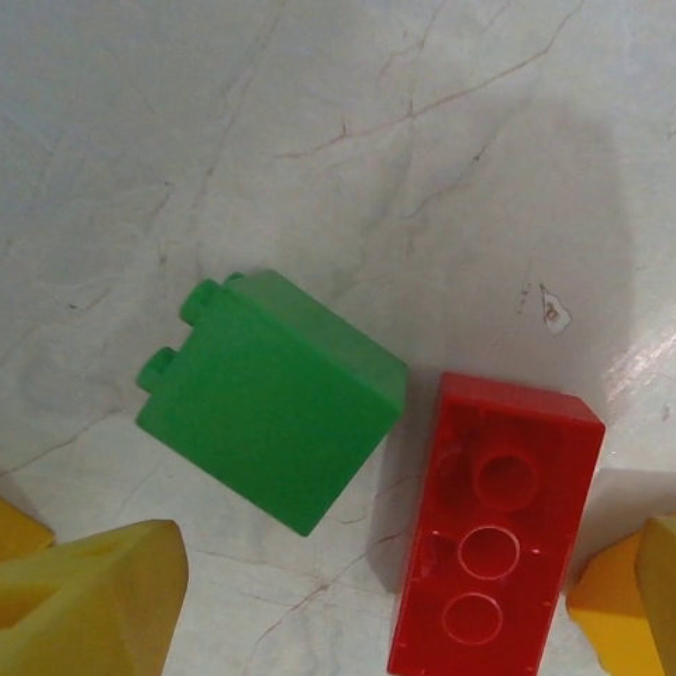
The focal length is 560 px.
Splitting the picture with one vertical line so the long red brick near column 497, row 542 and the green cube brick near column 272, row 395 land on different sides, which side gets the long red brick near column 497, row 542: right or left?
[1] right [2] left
1
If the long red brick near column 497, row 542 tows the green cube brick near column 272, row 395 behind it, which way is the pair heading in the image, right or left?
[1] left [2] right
2
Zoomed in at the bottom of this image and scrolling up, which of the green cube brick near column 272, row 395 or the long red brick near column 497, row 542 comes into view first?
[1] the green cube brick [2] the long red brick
2
